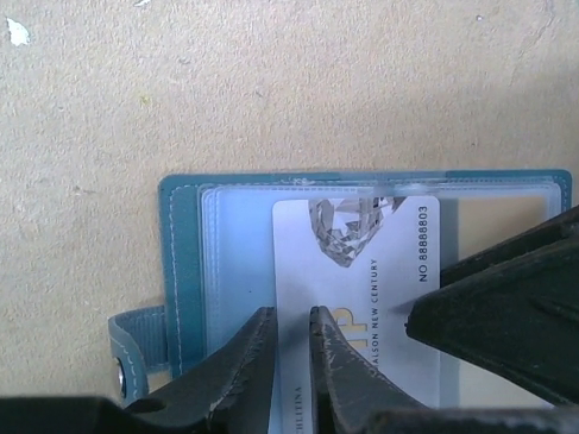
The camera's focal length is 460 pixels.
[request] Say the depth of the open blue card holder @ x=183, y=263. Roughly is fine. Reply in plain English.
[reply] The camera sees the open blue card holder @ x=183, y=263 at a depth of 144 millimeters.
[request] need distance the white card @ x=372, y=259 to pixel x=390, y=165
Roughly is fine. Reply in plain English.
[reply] A string stretched from the white card @ x=372, y=259 to pixel x=390, y=165 would measure 36 millimeters.
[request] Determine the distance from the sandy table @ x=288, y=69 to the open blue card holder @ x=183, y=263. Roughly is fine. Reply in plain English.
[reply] The actual distance between the sandy table @ x=288, y=69 and the open blue card holder @ x=183, y=263 is close to 71 millimeters.
